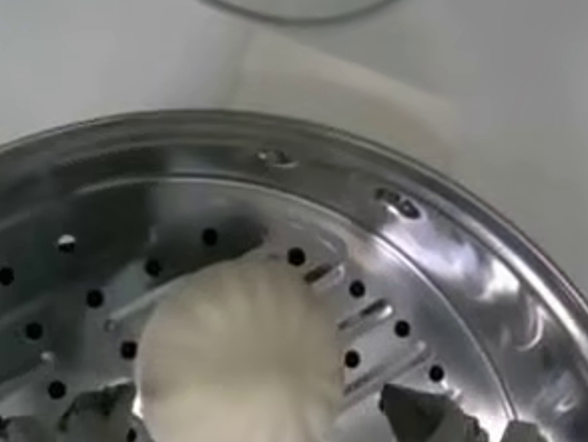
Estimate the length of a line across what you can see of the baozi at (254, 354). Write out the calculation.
Actual span ≈ 7.1 cm
Opposite edges: (139, 354), (344, 354)
Span in the image = 344 - 139 = 205 px
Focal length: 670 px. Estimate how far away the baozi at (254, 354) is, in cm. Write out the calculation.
Depth = focal length · actual span / span in the image = 670 · 7.1 / 205 = 23.2 cm
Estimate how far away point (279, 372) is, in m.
0.212
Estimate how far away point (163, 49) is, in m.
0.432
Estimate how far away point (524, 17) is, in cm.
48.0
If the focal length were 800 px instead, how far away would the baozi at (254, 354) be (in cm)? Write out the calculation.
Depth = focal length · actual span / span in the image = 800 · 7.1 / 205 = 27.7 cm
